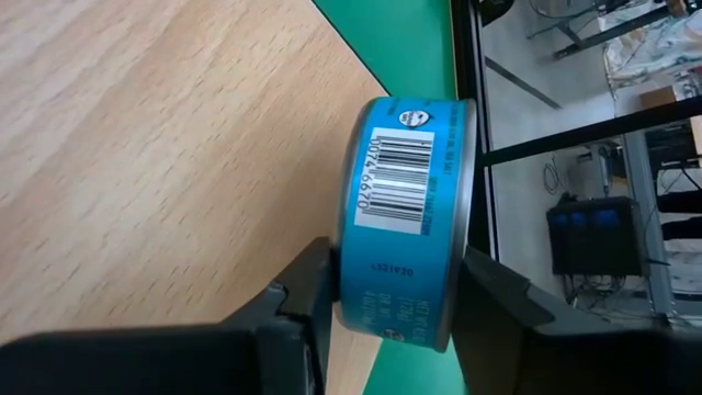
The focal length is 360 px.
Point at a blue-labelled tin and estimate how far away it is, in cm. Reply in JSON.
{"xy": [410, 154], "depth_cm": 9.3}
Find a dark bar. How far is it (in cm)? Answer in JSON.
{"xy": [664, 114], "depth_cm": 15.1}
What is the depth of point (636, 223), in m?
2.219
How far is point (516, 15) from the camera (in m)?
2.836
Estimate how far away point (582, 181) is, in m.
2.931
